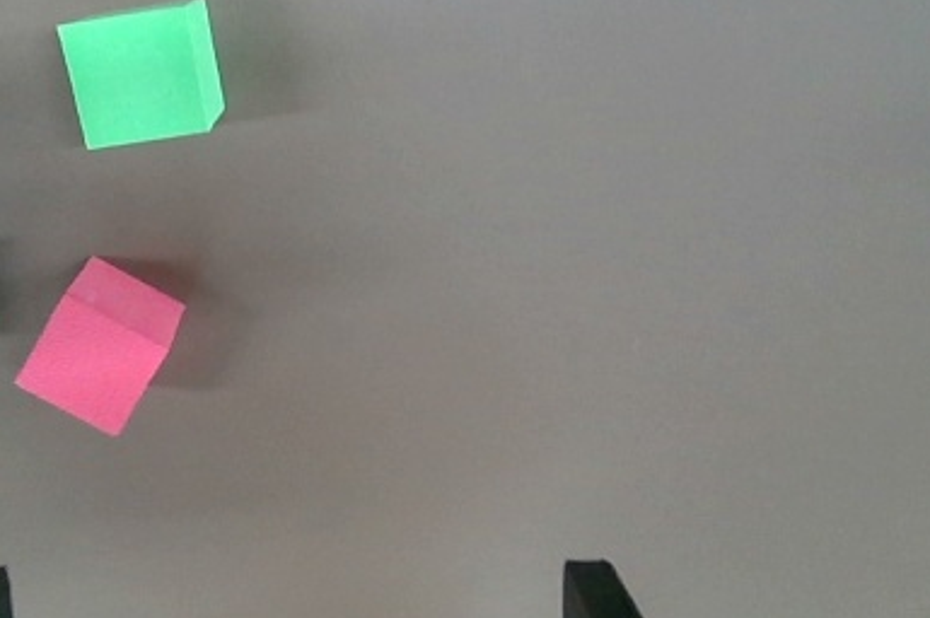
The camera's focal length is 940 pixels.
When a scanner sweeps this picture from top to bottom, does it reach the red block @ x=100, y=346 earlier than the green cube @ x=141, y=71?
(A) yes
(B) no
B
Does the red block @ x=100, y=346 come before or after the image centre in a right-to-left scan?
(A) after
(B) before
A
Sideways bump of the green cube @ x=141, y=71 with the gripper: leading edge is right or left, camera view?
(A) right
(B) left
B
